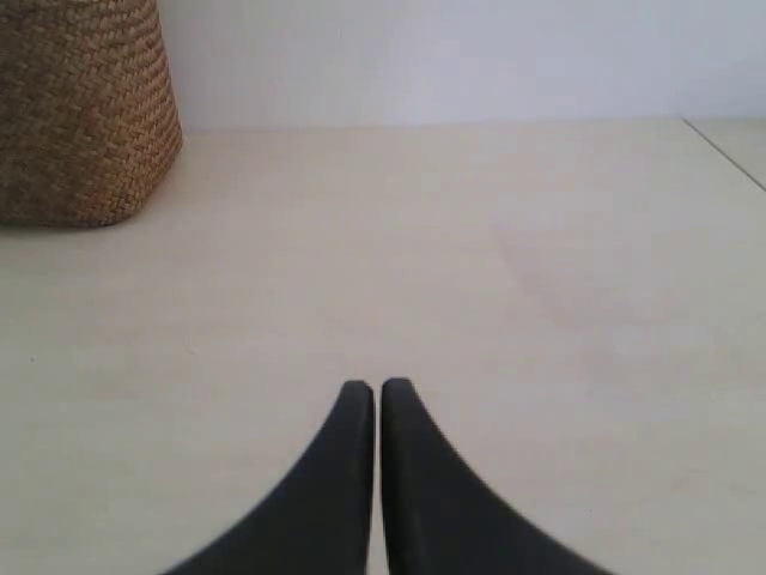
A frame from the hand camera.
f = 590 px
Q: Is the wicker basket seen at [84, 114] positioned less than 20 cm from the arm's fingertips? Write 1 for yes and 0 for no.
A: 0
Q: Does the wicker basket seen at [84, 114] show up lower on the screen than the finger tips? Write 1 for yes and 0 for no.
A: 0
